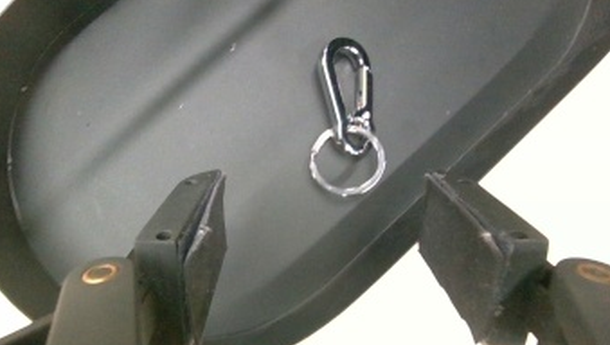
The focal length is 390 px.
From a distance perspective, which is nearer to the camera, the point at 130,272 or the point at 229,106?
the point at 130,272

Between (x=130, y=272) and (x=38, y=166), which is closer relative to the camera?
(x=130, y=272)

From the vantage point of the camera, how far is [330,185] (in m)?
0.16

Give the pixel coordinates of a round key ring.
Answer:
(346, 162)

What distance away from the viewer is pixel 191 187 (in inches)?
3.64

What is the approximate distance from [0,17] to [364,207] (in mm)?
149

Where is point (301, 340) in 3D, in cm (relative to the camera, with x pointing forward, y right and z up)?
(14.3, -0.2, -6.2)

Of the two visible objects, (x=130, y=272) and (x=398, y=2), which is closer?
(x=130, y=272)

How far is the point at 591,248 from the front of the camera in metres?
0.18

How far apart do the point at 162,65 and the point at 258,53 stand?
4.0 centimetres

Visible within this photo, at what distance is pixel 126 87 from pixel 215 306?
0.10m

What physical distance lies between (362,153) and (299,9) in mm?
68

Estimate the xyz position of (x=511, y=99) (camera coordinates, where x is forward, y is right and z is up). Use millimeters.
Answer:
(181, 93, 33)

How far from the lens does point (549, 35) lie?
7.32 inches

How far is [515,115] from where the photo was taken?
6.95 inches

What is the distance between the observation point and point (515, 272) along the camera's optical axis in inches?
2.80

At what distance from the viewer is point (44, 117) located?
14.9 cm

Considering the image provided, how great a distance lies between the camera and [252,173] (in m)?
0.16
